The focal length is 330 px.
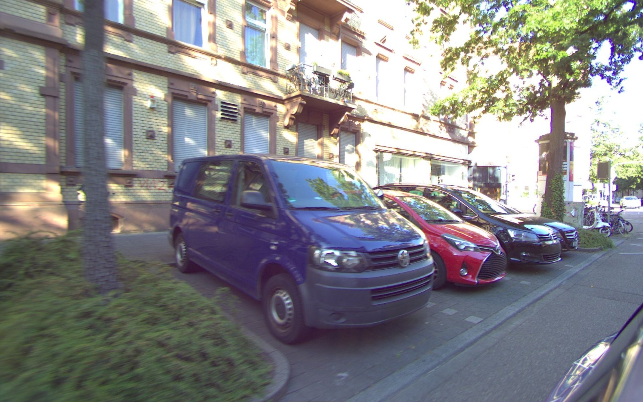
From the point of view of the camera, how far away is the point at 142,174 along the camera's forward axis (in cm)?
907

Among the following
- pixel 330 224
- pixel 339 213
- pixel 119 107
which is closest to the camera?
pixel 330 224

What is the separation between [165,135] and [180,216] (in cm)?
479

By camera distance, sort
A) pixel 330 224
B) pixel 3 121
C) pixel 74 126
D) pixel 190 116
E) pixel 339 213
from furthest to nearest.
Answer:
pixel 190 116
pixel 74 126
pixel 3 121
pixel 339 213
pixel 330 224

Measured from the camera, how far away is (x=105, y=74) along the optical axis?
259 cm

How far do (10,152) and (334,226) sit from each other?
316 inches

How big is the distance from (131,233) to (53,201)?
5.75 ft

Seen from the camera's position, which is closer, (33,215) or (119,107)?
(33,215)

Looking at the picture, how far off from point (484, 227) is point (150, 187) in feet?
27.3

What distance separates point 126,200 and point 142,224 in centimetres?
73

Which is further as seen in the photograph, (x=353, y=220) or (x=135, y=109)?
(x=135, y=109)

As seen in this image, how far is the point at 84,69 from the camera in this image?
2.49 meters

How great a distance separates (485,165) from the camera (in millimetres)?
41578

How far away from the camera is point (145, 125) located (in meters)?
9.12

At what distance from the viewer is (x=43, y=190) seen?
7599 millimetres

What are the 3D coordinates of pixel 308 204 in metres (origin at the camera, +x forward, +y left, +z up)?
(3.46, 0.09, -0.07)

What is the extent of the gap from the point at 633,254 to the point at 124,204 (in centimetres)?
1348

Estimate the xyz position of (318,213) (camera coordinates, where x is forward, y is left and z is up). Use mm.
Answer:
(3286, -19, -158)

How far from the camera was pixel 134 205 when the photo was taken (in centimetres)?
891

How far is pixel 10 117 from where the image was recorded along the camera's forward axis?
720cm

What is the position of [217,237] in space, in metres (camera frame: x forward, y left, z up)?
(4.40, 1.32, -0.51)

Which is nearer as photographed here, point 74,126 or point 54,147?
point 54,147

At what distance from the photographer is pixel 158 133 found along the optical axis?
30.7 ft
